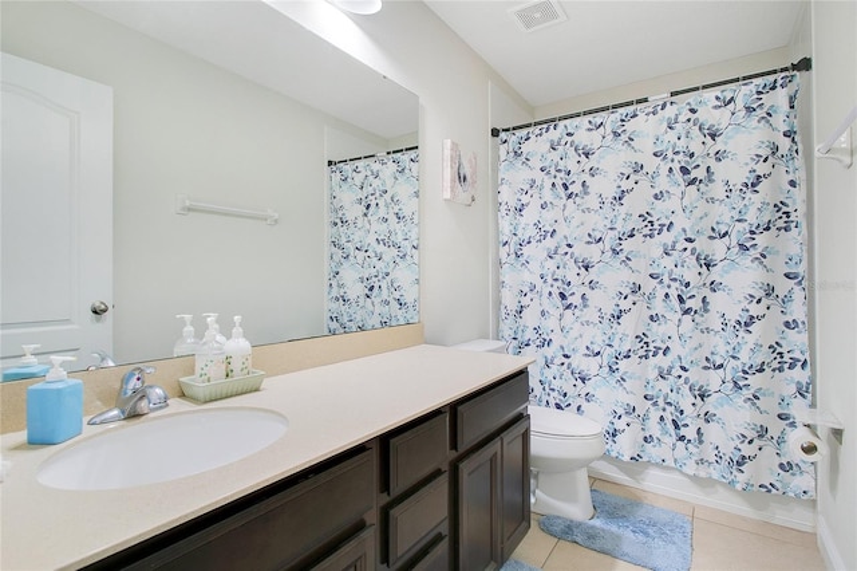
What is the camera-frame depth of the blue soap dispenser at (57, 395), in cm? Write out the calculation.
Edge pixels: (54, 355), (54, 445)
Real size parallel to the image plane ~ 17.2 cm
Apparent size = 445 - 355 = 90 px
Focal length ~ 410 px
Distance from the camera = focal length * real size / apparent size = 410 * 17.2 / 90 = 78.4 cm
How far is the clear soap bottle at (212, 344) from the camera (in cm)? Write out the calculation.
Edge pixels: (211, 314), (209, 383)
Real size parallel to the image plane ~ 18.6 cm
Apparent size = sqrt((211 - 209)**2 + (383 - 314)**2) = 69 px
Distance from the camera = focal length * real size / apparent size = 410 * 18.6 / 69 = 110.5 cm
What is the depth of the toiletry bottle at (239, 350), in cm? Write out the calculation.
Edge pixels: (237, 315), (237, 377)
Real size parallel to the image plane ~ 17.5 cm
Apparent size = 377 - 315 = 62 px
Distance from the camera = focal length * real size / apparent size = 410 * 17.5 / 62 = 115.7 cm
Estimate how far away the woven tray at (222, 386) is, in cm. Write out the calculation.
Edge pixels: (179, 384), (265, 377)
Real size parallel to the image plane ~ 23.1 cm
Apparent size = sqrt((265 - 179)**2 + (384 - 377)**2) = 86 px
Distance from the camera = focal length * real size / apparent size = 410 * 23.1 / 86 = 110.1 cm
